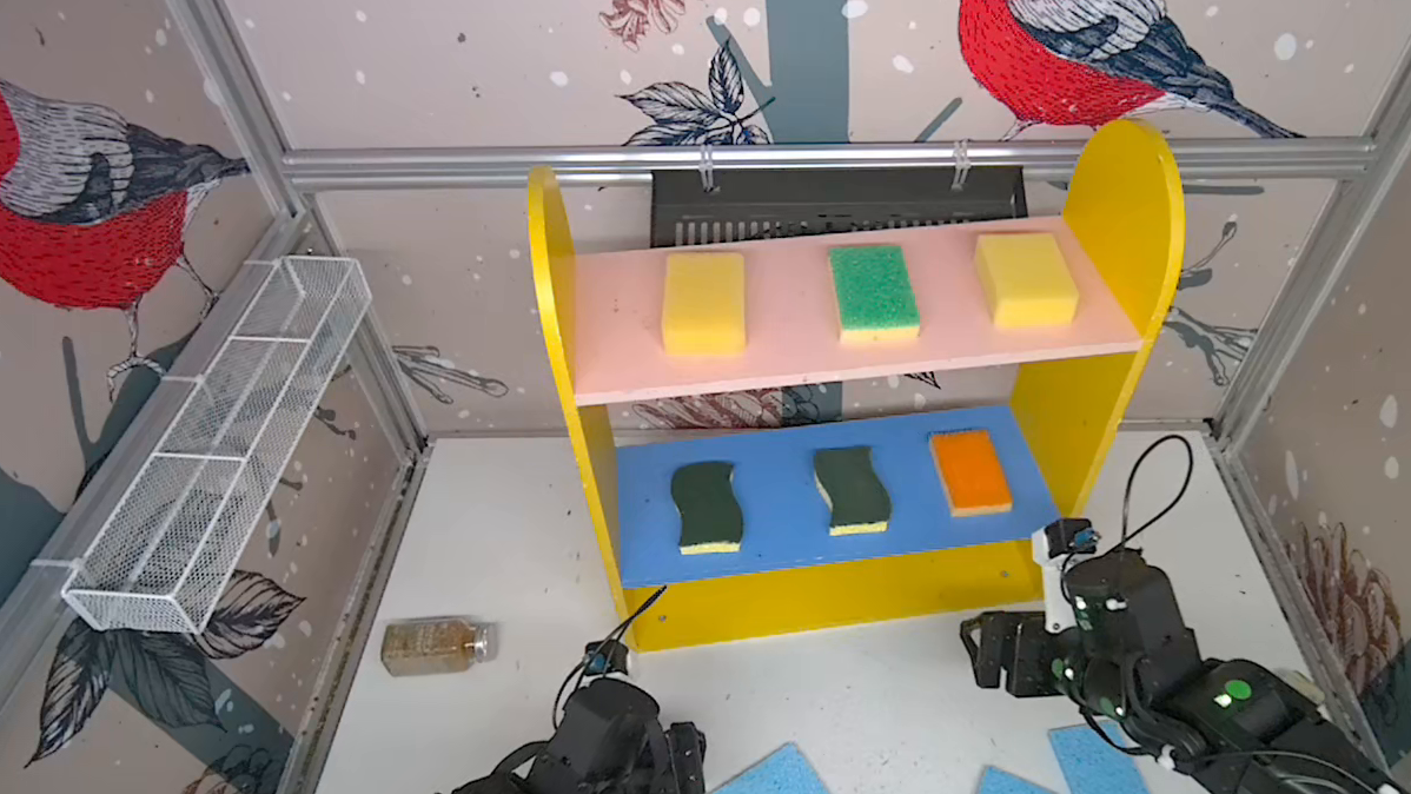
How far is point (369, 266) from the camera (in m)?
1.06
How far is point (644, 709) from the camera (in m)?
0.64
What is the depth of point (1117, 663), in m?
0.60
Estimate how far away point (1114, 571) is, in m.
0.61
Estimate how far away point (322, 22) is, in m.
0.85
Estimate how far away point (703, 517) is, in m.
0.93
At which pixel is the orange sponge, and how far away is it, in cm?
(974, 482), 96.7 cm
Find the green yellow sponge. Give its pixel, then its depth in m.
(875, 305), 0.739 m
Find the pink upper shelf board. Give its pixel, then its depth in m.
(789, 315), 0.758 m
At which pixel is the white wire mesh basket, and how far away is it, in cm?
(160, 561), 70.8 cm
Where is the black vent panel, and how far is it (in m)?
(689, 209), 0.956 m
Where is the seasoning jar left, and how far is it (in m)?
(425, 646), 0.961 m
